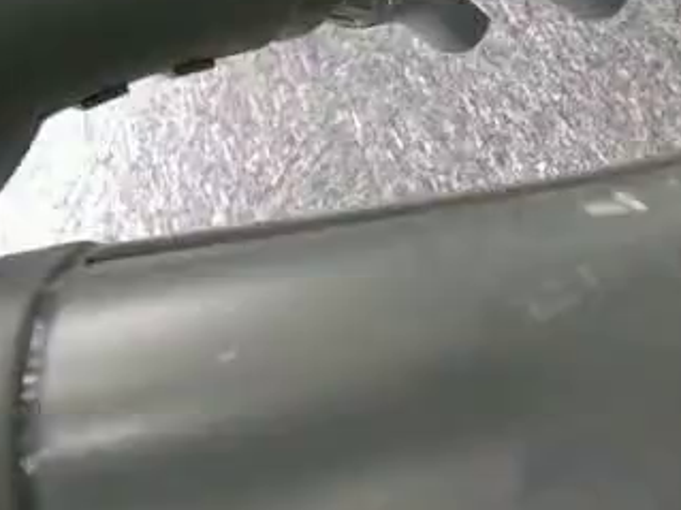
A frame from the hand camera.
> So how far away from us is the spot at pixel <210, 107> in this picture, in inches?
48.0in
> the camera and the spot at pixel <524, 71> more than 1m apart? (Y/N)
N
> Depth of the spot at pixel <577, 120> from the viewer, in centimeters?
76.1cm
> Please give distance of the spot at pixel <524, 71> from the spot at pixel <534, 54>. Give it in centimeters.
1.8cm
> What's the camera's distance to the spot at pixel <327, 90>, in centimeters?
103.8cm
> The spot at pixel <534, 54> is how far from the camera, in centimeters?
81.0cm
